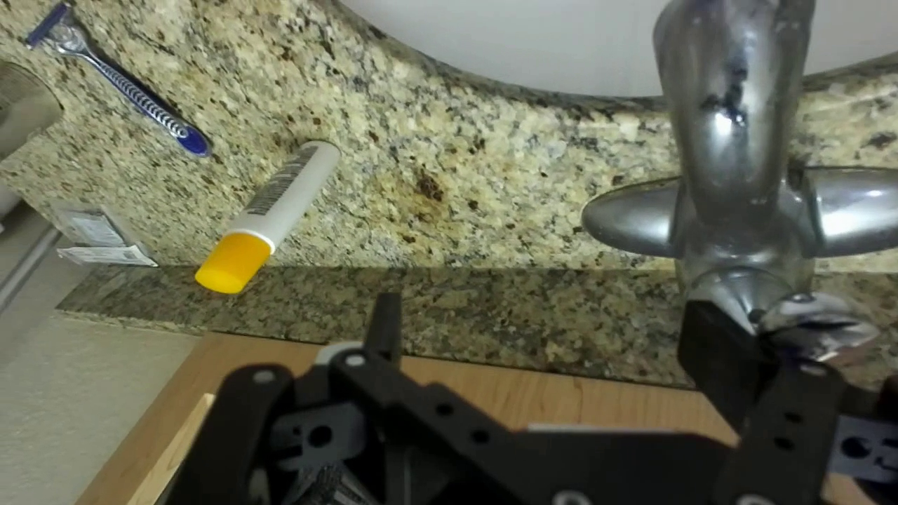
What is the longest measurement of the yellow-capped white tube, in mm? -> Around 117 mm.
Straight-line distance, the razor at column 133, row 92 to the yellow-capped white tube at column 284, row 200, in mm? -> Around 161 mm.
Depth reading at the yellow-capped white tube, in mm? -> Around 299 mm.
